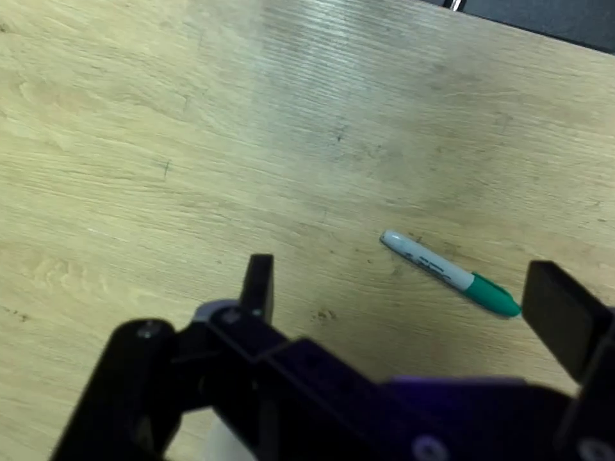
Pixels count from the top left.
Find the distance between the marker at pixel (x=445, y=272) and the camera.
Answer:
Roughly 42.0 centimeters.
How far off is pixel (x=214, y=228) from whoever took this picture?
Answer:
Roughly 44.6 centimeters.
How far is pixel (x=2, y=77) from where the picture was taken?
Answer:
Roughly 43.7 centimeters.
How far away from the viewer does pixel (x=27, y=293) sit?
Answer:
Roughly 47.5 centimeters.
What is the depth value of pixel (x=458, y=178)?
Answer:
Roughly 41.9 centimeters.
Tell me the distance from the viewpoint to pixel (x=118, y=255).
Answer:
Roughly 45.9 centimeters.
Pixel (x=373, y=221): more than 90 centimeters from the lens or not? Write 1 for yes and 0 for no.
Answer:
0
